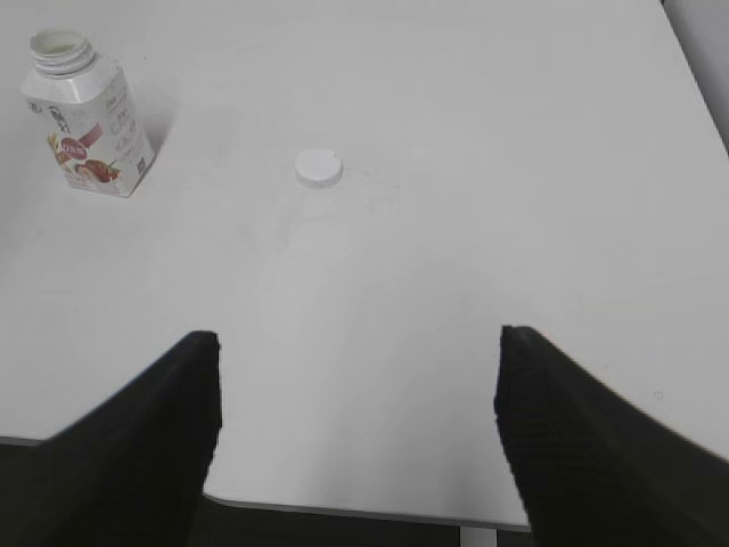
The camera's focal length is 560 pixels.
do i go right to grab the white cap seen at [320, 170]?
No.
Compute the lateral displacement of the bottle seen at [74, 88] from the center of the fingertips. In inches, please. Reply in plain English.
Close to 7.4 inches to the left.
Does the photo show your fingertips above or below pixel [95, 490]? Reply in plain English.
In the photo, the fingertips are above pixel [95, 490].
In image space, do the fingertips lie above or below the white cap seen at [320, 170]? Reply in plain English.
In the image, the fingertips are below the white cap seen at [320, 170].
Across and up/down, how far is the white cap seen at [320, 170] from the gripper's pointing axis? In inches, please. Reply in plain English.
You'd move 1.1 inches to the left and 2.3 inches down.
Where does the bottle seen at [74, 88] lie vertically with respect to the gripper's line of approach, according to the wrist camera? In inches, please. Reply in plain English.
Jog 0.7 inches up.
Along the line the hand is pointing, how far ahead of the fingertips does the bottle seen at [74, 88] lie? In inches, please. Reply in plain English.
The bottle seen at [74, 88] is 11.8 inches ahead.
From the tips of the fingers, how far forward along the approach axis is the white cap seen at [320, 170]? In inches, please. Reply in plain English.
Close to 14.2 inches.
